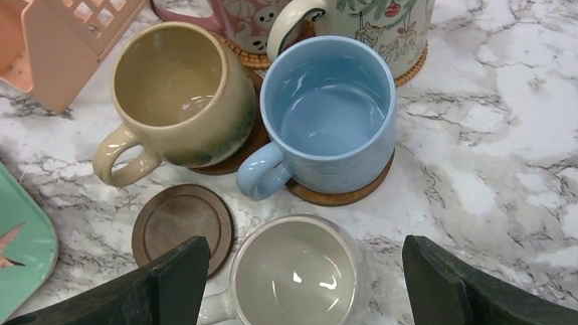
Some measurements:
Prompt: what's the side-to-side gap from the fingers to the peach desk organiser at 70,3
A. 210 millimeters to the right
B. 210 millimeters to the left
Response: B

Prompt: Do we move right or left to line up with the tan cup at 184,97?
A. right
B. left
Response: B

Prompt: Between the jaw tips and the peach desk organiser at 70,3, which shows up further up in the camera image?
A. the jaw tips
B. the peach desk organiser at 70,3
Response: B

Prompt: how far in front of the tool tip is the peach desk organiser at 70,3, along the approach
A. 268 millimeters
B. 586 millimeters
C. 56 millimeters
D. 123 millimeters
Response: A

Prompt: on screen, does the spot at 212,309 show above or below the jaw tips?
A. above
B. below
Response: B

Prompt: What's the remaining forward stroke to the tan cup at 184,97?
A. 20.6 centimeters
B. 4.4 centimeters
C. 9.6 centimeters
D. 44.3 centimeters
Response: A

